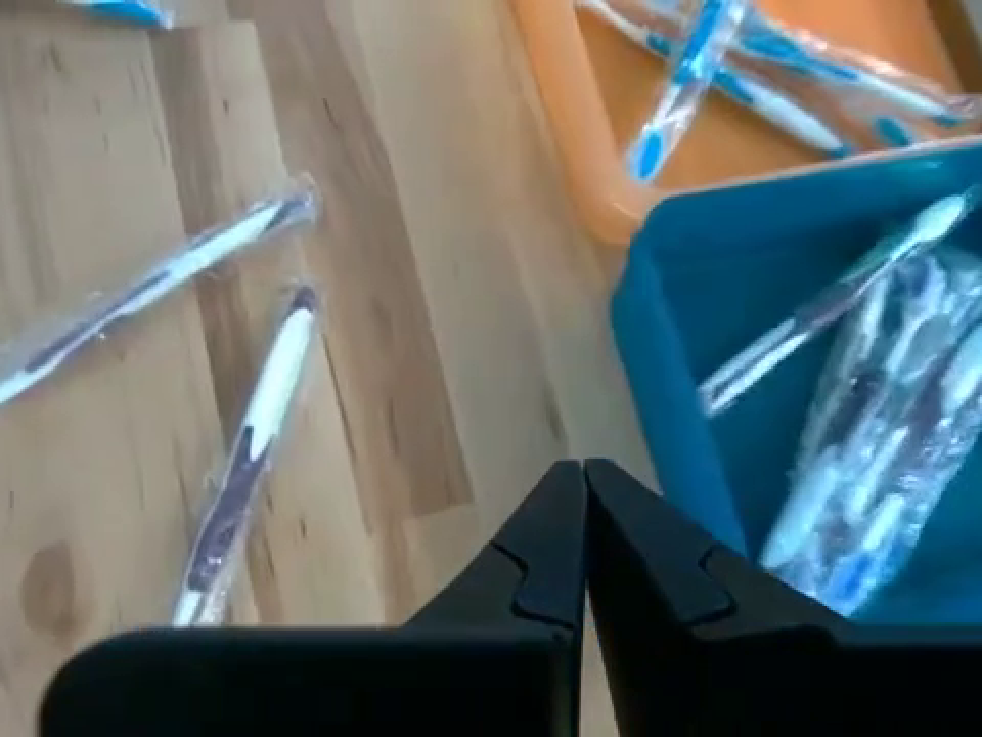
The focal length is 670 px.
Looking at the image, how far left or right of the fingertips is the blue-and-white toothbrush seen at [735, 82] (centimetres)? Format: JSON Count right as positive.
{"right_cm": 8.9}

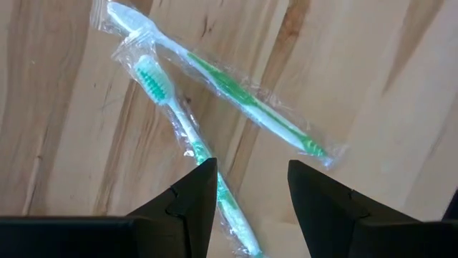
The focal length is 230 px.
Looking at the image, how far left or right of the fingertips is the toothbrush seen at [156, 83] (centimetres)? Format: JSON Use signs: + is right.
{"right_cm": -6.2}

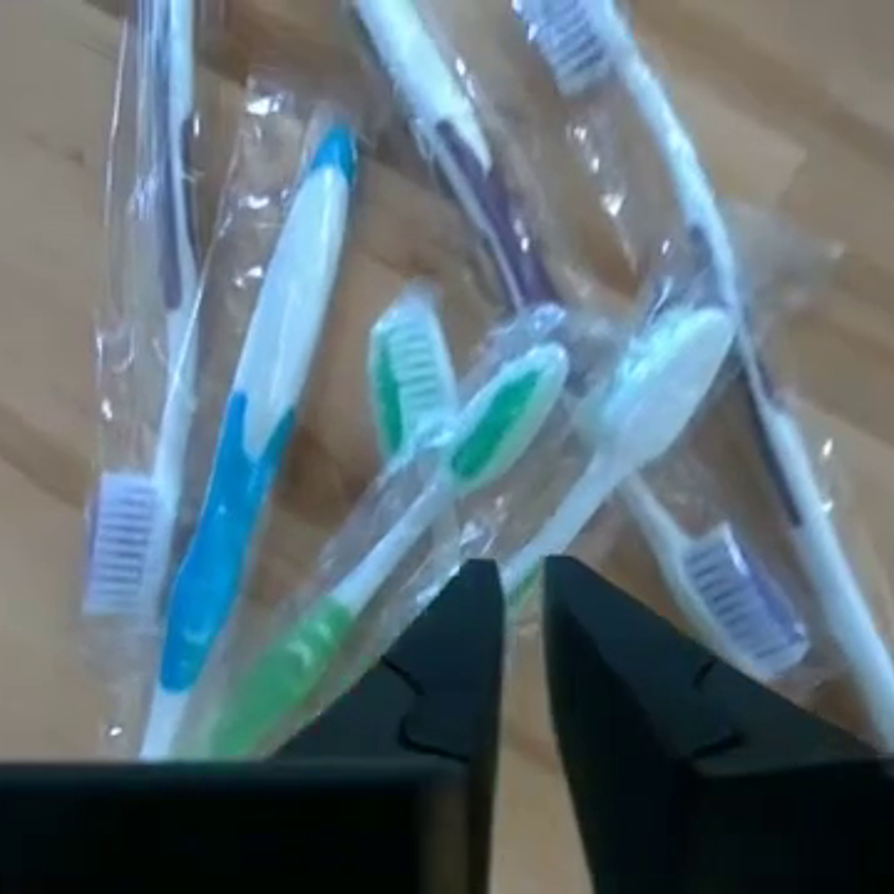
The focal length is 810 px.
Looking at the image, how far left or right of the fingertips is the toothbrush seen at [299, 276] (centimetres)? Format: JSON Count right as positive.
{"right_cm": -4.2}

